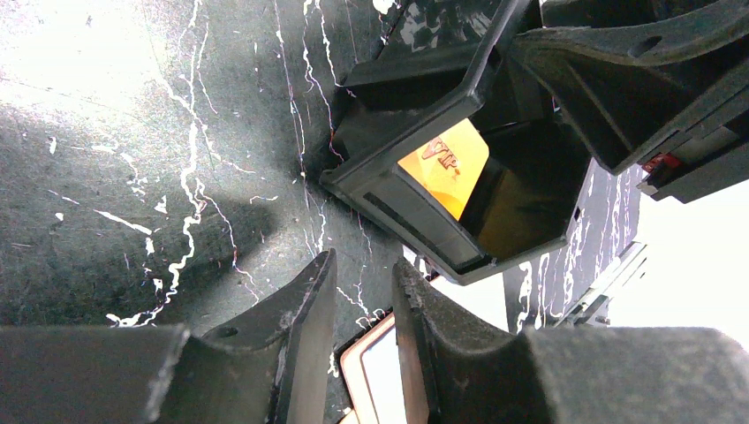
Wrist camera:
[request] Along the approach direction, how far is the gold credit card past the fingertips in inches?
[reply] ~2.6 in
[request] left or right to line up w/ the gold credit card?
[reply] right
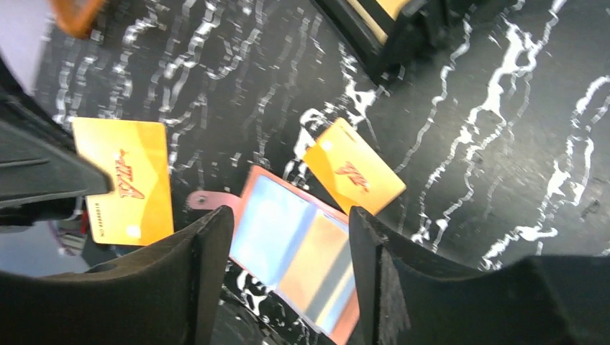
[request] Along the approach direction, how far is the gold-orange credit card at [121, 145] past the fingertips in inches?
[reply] ~2.0 in
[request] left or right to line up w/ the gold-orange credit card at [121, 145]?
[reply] left
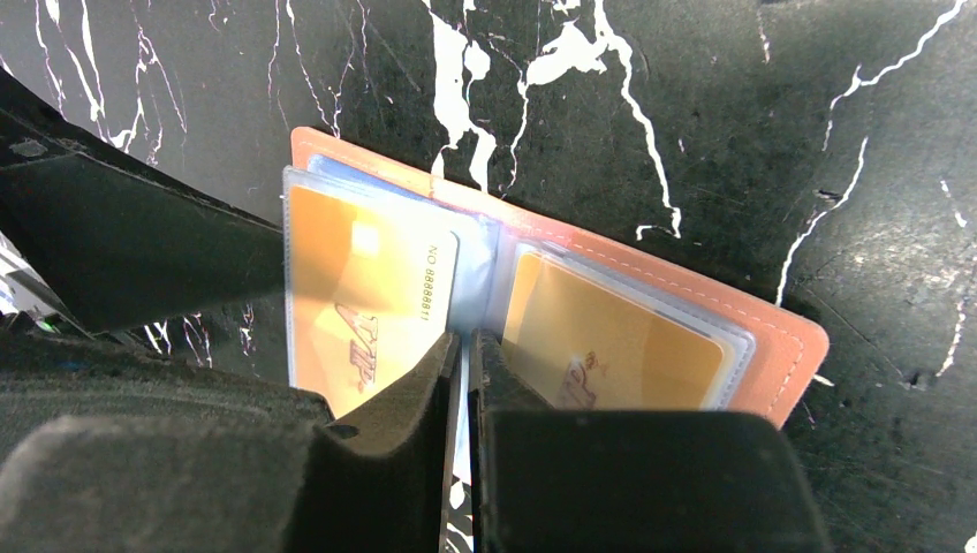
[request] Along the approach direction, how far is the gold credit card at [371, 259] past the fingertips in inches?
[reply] ~0.7 in
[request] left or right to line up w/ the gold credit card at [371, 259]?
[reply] left
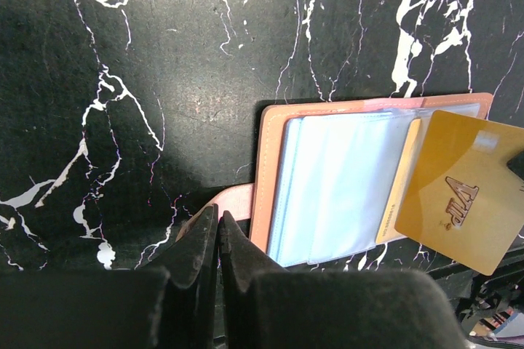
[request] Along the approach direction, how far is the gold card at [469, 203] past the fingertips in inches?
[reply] ~0.5 in
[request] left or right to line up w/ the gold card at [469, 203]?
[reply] right
